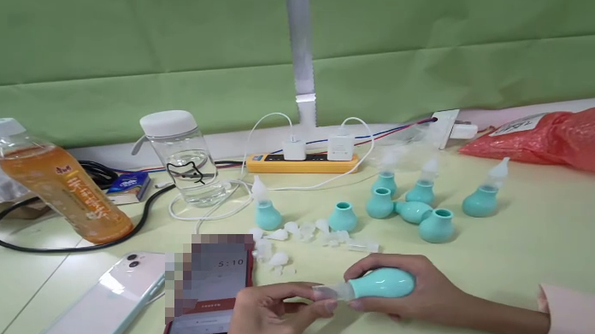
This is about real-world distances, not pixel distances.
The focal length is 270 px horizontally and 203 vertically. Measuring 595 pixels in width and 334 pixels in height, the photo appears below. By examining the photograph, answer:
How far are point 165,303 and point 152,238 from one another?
0.14 meters

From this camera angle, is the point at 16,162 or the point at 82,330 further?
the point at 16,162

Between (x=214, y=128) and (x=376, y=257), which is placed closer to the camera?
(x=376, y=257)

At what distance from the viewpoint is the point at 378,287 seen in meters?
0.20

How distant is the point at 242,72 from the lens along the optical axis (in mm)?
564

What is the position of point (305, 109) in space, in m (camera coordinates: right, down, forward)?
(0.017, -0.155, 0.622)

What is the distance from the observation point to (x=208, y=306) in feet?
0.78

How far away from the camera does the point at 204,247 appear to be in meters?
0.32

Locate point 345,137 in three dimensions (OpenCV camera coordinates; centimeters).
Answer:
(8.3, -6.4, 49.8)

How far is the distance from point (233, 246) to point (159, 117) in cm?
23.9

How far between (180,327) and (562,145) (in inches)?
25.41

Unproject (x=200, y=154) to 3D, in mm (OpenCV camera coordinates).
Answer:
(-152, -24, 435)

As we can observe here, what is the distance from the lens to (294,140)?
20.24 inches

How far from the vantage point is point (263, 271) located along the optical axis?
0.958ft

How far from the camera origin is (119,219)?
0.37 m

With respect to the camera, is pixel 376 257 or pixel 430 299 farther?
pixel 376 257

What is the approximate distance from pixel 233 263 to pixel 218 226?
9.8 cm

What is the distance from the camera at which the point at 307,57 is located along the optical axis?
0.62 m

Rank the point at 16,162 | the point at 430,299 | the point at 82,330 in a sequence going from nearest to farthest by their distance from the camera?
the point at 430,299
the point at 82,330
the point at 16,162

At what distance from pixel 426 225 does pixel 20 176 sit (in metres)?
0.46

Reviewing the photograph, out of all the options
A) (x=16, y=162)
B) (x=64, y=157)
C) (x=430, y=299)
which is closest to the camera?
(x=430, y=299)

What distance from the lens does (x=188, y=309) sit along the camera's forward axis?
0.776 feet

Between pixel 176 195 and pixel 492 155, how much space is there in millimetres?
595
